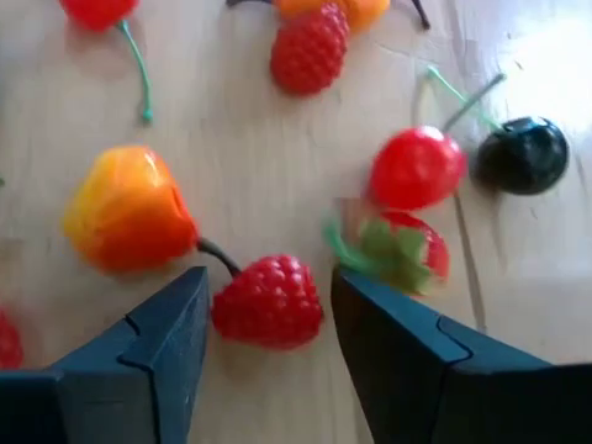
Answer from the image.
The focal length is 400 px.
Would you be wrong to say the orange berry is in neither the centre nor the left of the picture?
Yes
Compared with the orange berry, which side edge of the frame is the red raspberry closer to, right or left?
Right
